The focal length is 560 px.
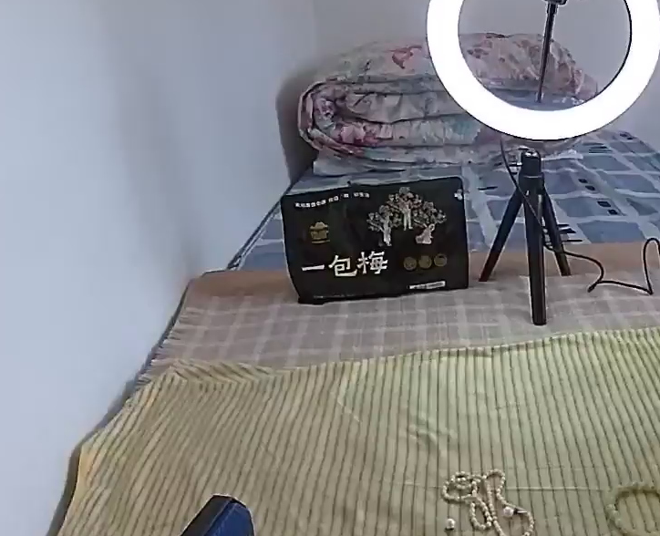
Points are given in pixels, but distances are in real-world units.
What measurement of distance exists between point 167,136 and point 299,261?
10.99 inches

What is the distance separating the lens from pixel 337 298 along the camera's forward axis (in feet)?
2.444

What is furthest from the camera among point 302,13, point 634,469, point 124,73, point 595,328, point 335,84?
point 302,13

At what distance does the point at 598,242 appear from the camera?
83.5 centimetres

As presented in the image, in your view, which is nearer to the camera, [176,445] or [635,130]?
[176,445]

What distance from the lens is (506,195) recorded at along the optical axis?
1.115 m

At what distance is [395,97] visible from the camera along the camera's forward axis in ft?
4.362

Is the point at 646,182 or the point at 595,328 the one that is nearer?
the point at 595,328

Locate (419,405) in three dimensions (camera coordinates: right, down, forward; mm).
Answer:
(84, 130, 517)

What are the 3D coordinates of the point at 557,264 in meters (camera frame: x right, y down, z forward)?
(0.316, -0.009, 0.741)

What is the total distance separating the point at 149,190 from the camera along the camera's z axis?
0.739 metres

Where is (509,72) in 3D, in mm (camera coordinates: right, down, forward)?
(400, -477, 1239)

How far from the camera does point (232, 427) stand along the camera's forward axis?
52.9 centimetres

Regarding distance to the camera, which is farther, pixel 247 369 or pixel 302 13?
pixel 302 13

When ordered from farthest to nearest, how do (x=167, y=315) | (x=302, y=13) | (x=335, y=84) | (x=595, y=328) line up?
(x=302, y=13) → (x=335, y=84) → (x=167, y=315) → (x=595, y=328)

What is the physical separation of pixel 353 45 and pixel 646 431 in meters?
1.627

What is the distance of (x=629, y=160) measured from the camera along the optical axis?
1.314 meters

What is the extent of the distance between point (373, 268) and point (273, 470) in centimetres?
33.3

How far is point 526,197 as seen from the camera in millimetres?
637

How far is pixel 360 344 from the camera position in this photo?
25.17 inches

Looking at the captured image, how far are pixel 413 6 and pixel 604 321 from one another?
4.682 feet

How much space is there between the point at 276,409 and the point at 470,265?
1.260 ft

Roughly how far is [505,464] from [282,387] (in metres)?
0.249
